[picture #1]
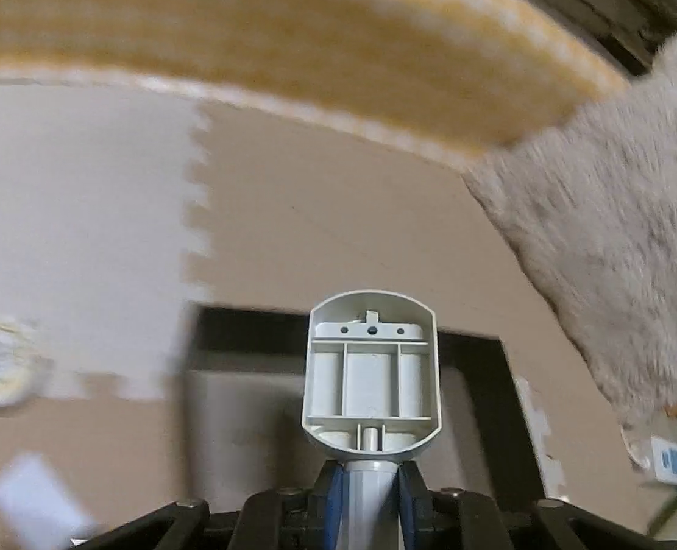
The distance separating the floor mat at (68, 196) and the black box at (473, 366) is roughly 0.320 metres.
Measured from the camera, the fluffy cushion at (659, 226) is 0.374 metres away.
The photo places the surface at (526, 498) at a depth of 0.242 metres.
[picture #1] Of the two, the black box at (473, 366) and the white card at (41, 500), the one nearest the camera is the white card.
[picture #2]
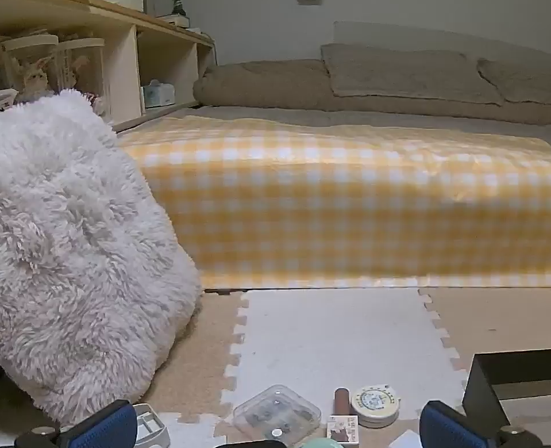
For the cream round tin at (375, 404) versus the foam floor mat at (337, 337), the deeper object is the foam floor mat.
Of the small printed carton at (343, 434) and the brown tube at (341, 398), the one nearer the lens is the small printed carton.
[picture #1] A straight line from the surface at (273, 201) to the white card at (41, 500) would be 0.271 metres long.
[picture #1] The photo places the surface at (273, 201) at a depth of 0.363 metres.
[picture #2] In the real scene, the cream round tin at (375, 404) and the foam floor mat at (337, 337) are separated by 0.156 metres, point to point.
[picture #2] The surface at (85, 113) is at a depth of 0.539 metres.
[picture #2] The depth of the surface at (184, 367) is 0.514 metres.
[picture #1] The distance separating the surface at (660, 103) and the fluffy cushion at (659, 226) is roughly 0.144 metres.
